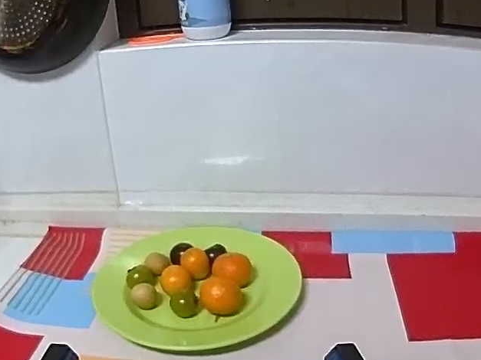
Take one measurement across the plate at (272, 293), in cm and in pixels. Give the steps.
Actual size ≈ 22.2 cm
Edges: (91, 294), (303, 284)
Size in the image = √((303 - 91)² + (294 - 284)²) = 212 px
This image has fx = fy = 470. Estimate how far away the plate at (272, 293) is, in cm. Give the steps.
Distance from the camera = focal length · actual size / size in the image = 470 · 22.2 / 212 = 49.2 cm
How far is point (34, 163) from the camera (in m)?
0.623
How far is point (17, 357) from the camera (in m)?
0.432
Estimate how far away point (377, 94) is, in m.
0.497
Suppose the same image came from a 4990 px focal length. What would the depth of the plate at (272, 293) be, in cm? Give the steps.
Distance from the camera = focal length · actual size / size in the image = 4990 · 22.2 / 212 = 522.5 cm
